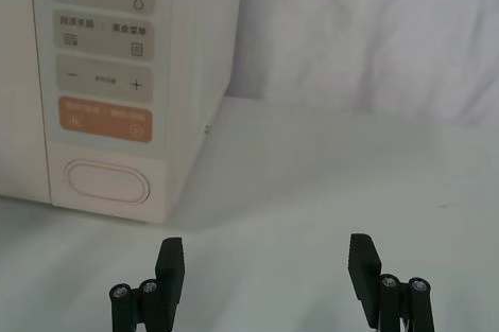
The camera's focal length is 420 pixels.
Q: how long is the button at column 108, row 182
A rough figure will do.
A: It measures roughly 6 cm.
Q: how long is the orange key at column 104, row 120
A rough figure will do.
A: It measures roughly 6 cm.
Q: The button at column 108, row 182 — depth? A rough figure will do.
A: Maybe 27 cm.
